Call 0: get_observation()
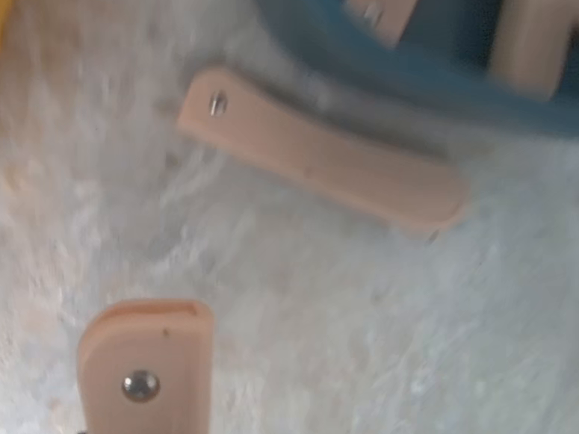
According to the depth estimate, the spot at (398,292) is 0.205 meters from the camera.
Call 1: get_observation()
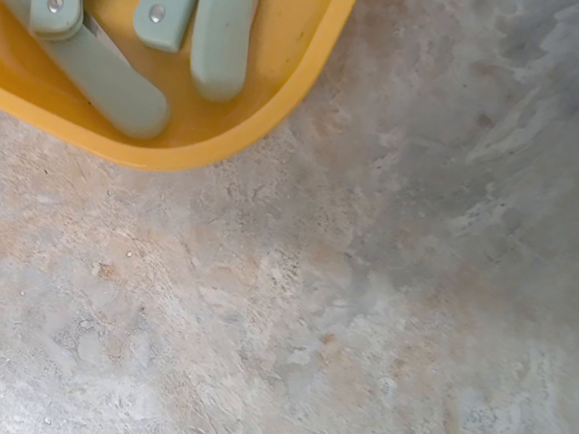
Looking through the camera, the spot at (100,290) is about 0.209 meters away.
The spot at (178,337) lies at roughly 0.209 meters from the camera.
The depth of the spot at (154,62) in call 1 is 0.208 meters.
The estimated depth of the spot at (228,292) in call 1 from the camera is 0.211 meters.
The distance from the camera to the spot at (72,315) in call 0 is 0.169 meters.
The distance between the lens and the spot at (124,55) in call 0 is 0.167 meters.
